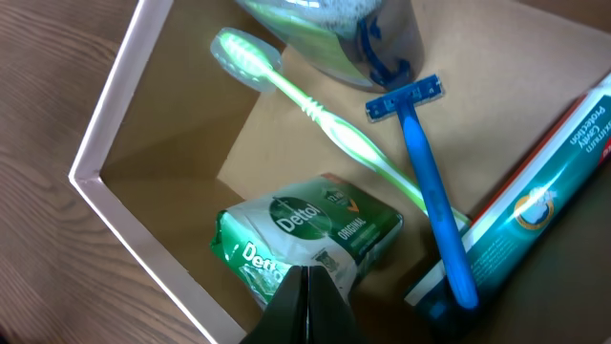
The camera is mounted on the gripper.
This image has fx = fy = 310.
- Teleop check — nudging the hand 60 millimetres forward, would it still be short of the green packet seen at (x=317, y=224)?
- no
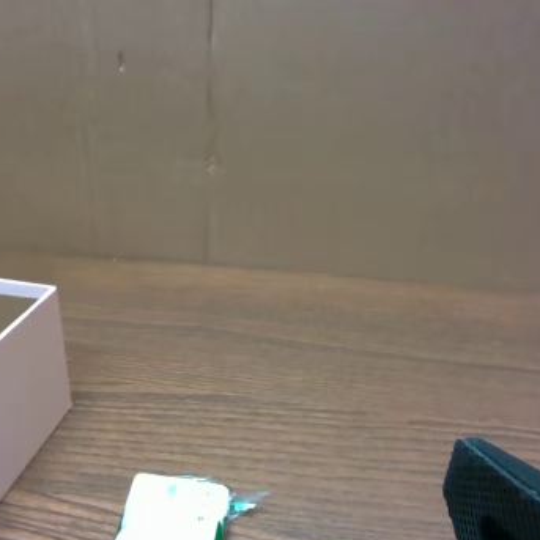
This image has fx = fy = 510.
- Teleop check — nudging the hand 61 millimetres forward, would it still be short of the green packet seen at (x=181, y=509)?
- yes
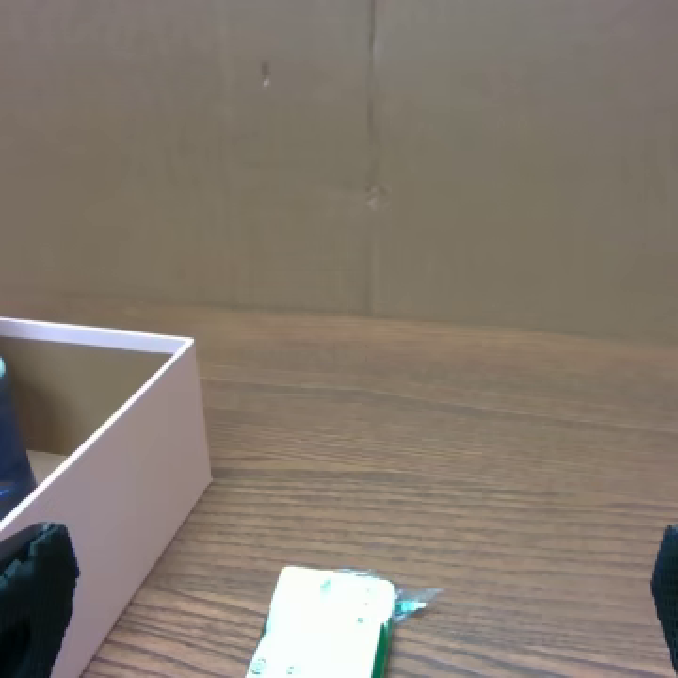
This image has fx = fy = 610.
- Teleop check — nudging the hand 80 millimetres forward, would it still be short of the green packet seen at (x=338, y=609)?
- yes
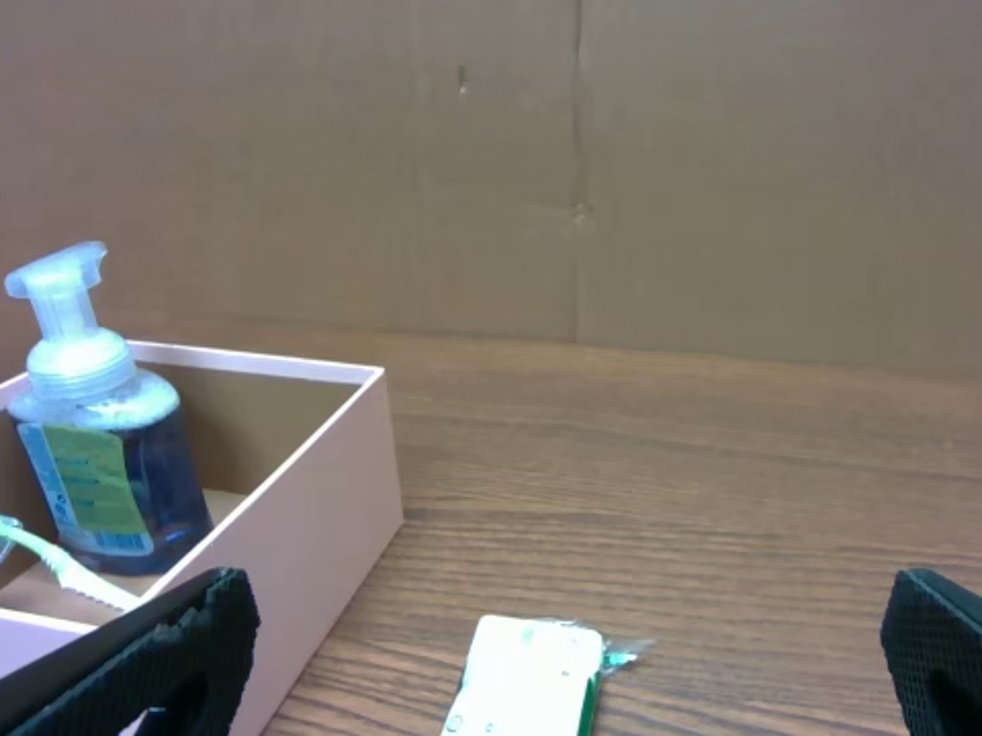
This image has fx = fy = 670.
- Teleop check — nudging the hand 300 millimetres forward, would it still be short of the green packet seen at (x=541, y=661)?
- no
